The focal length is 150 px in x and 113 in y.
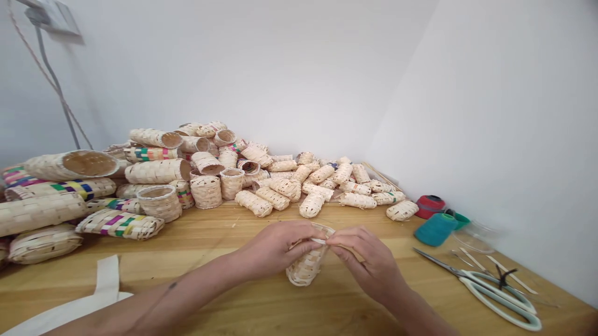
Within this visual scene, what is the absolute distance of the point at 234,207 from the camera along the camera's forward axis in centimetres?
42.3

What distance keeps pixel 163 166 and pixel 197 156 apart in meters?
0.081

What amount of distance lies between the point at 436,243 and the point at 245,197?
514 mm

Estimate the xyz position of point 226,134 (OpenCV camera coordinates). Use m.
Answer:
(-0.270, -0.176, 0.566)

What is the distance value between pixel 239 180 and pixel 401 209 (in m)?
0.498

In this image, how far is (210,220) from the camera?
364 mm

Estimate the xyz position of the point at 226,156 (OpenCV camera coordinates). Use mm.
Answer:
(-237, -53, 496)

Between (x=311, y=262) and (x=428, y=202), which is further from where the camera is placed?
(x=428, y=202)

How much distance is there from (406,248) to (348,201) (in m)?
0.195

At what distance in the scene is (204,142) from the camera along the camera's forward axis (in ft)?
1.638

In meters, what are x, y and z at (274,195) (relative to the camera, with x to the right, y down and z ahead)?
(-0.066, 0.103, 0.429)

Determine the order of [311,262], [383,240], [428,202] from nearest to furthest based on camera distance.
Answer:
[311,262], [383,240], [428,202]

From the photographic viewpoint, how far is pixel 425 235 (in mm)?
366

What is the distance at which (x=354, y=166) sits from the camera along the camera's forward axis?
0.652m

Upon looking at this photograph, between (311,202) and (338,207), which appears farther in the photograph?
(338,207)

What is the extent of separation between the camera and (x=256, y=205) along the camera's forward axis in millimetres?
383

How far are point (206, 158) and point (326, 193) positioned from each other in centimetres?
38.7

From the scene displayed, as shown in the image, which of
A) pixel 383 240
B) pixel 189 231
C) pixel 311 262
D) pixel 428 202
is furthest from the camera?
pixel 428 202

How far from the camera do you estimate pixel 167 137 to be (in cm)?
43.9

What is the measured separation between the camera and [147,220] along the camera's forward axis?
0.964 ft

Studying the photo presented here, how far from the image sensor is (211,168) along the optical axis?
1.532ft

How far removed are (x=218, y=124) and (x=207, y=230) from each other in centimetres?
46.5
